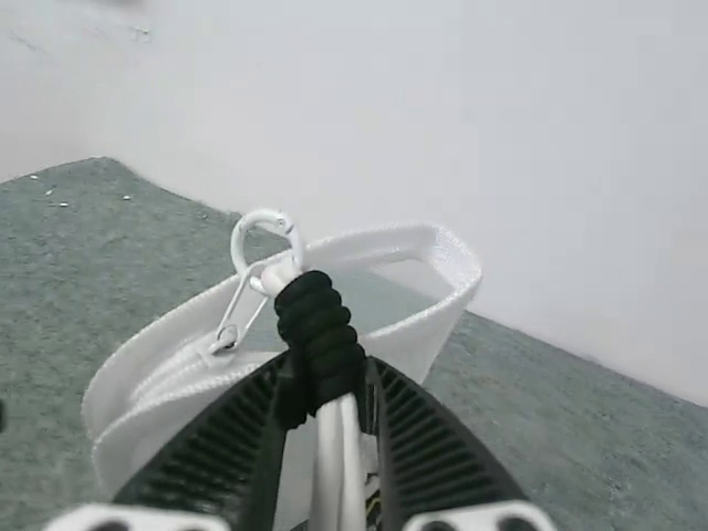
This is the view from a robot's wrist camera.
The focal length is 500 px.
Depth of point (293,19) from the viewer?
47.1 cm or so.
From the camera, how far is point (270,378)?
11.8 cm.
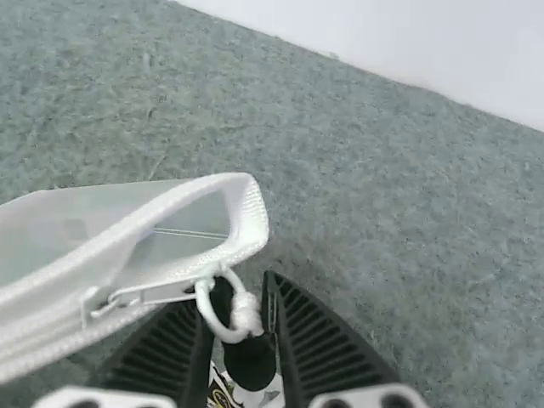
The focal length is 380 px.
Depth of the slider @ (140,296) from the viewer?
11.2 cm or so.
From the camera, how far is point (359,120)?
41.4 cm.
